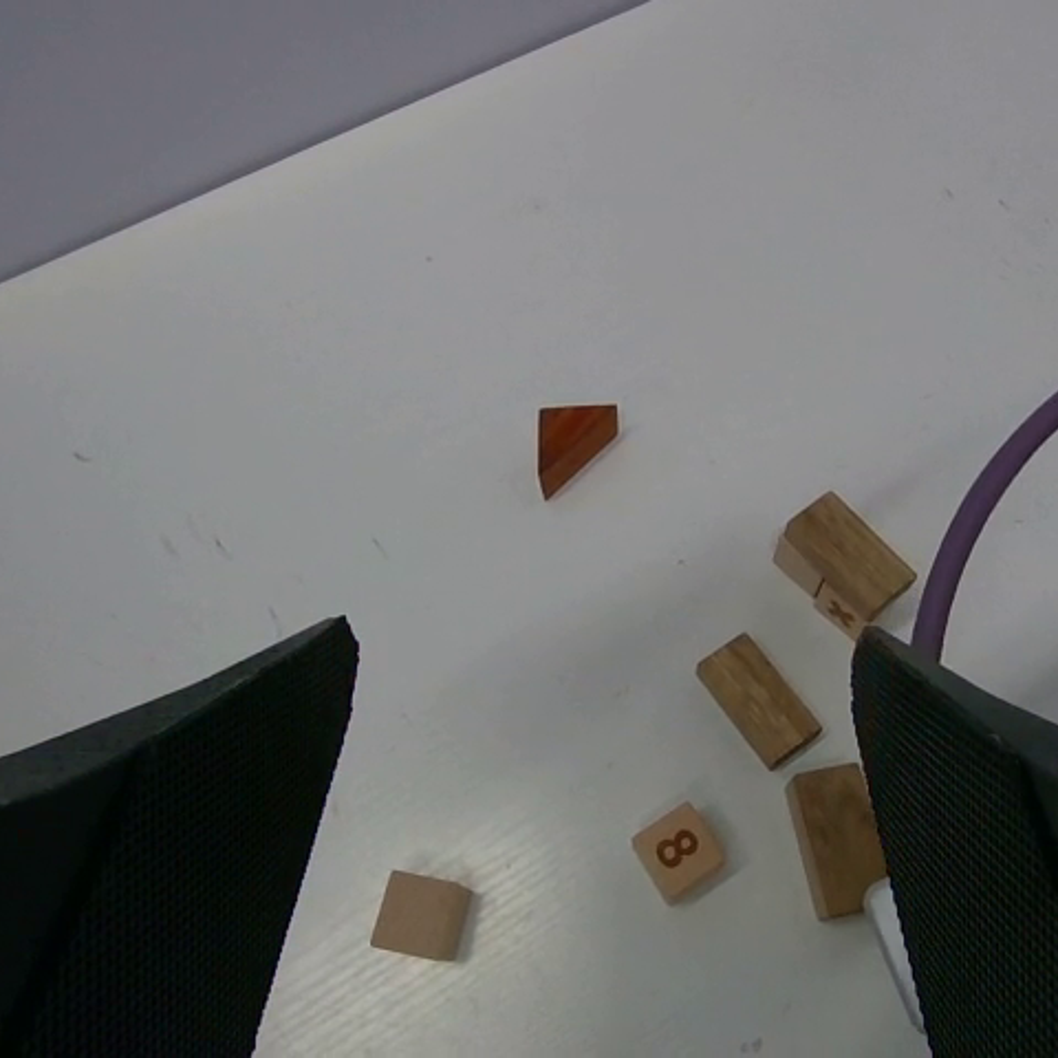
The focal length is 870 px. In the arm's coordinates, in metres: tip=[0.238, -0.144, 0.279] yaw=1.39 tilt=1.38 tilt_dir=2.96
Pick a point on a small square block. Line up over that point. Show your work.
Small square block: at (682, 854)
Going straight down, the gripper lands at: (634, 864)
Error right in the image: about 0.020 m
Error up in the image: about 0.001 m
Image right, in the arm's axes = (cos(yaw), sin(yaw)) = (cos(1.39), sin(1.39)) = (0.180, 0.984)
Image up, in the arm's axes = (-sin(yaw), cos(yaw)) = (-0.984, 0.180)
Move = error right * image right + error up * image up = 0.020 * (0.180, 0.984) + 0.001 * (-0.984, 0.180) = (0.003, 0.020) m
Goal = tip + move = (0.238, -0.144) + (0.003, 0.020) = (0.241, -0.124) m
Length of the move = sqrt(0.003^2 + 0.020^2) = 0.02022 m
Already lined up (within 0.02 m)? 0.02022 >= 0.02, so no
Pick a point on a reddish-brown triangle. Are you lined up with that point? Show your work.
Reddish-brown triangle: at (574, 435)
Going straight down, the gripper lands at: (634, 864)
Error right in the image: about -0.034 m
Error up in the image: about 0.211 m
Image right, in the arm's axes = (cos(yaw), sin(yaw)) = (cos(1.39), sin(1.39)) = (0.180, 0.984)
Image up, in the arm's axes = (-sin(yaw), cos(yaw)) = (-0.984, 0.180)
Move = error right * image right + error up * image up = -0.034 * (0.180, 0.984) + 0.211 * (-0.984, 0.180) = (-0.214, 0.005) m
Goal = tip + move = (0.238, -0.144) + (-0.214, 0.005) = (0.024, -0.139) m
Length of the move = sqrt((-0.214)^2 + 0.005^2) = 0.214 m
Lined up (within 0.02 m)? 0.214 >= 0.02, so no
